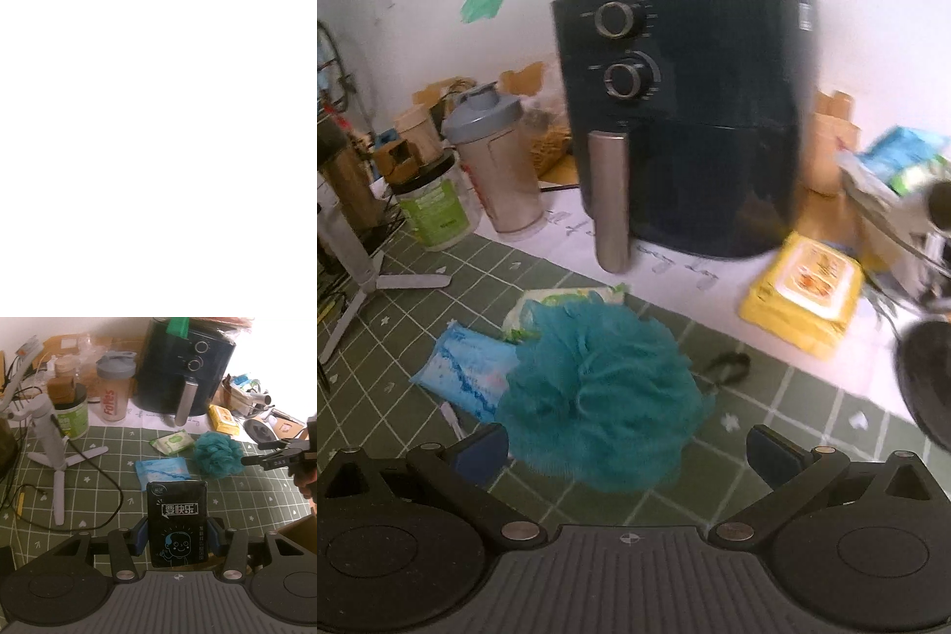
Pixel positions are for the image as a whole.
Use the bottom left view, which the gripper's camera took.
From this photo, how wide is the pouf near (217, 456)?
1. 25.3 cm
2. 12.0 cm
2.
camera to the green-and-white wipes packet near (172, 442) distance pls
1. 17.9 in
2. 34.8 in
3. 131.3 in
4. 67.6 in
1.
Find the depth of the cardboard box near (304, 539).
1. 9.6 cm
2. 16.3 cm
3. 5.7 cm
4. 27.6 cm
4.
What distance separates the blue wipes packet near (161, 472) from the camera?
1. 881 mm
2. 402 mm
2.
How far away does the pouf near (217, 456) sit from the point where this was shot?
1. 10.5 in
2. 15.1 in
2.
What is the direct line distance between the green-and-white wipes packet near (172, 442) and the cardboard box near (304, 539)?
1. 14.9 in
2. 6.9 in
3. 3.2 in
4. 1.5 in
1.
